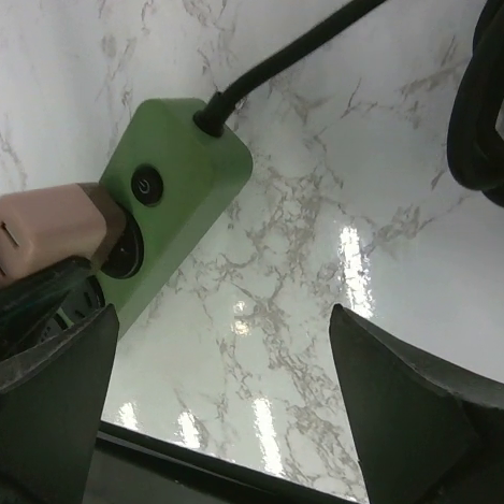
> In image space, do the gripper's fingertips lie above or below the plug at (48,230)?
The gripper's fingertips appear below the plug at (48,230) in the frame.
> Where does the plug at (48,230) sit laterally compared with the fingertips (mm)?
Close to 61 mm left.
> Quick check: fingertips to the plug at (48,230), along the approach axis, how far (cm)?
Still 2.3 cm.
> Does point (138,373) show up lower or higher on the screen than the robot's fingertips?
Point (138,373) is lower in the shot.
